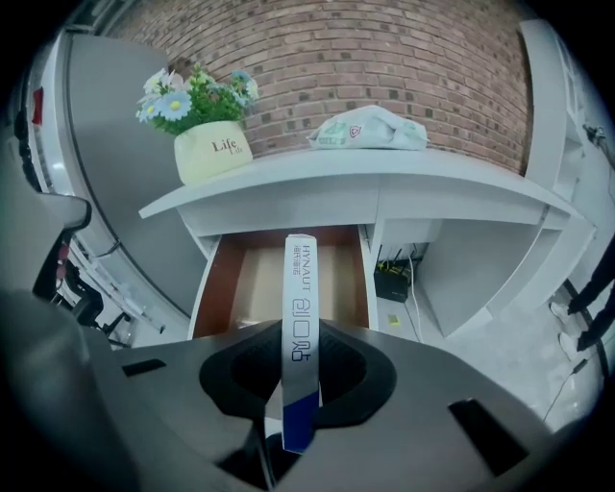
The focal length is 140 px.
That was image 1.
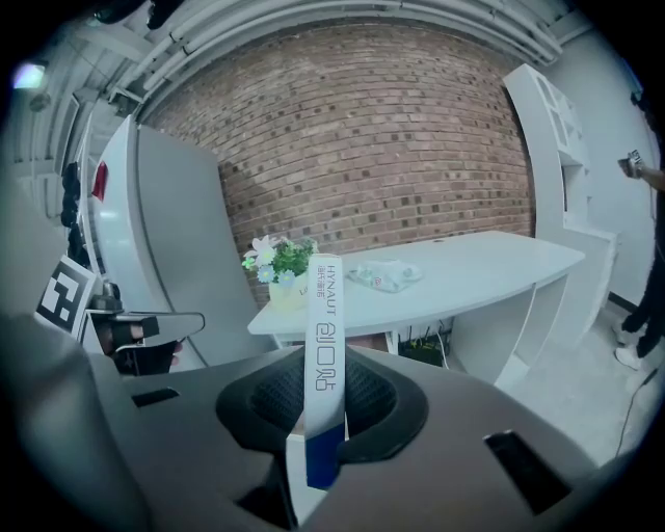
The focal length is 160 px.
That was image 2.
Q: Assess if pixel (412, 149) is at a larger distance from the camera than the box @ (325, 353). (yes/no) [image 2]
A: Yes
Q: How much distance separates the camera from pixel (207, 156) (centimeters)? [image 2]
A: 59.1 centimeters or so.
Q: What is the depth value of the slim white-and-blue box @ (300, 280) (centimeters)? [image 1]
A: The camera is 10.2 centimeters from the slim white-and-blue box @ (300, 280).
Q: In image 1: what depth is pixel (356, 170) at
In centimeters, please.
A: The depth is 9.1 centimeters.
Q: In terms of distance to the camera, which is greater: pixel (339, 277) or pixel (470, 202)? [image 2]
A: Pixel (470, 202), I'd say.
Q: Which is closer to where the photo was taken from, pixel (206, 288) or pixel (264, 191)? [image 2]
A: Pixel (206, 288) is in front.
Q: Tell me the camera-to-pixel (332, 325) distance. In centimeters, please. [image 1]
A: About 9.0 centimeters from the camera.
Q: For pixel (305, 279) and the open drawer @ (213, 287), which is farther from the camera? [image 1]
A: The open drawer @ (213, 287) lies farther out.
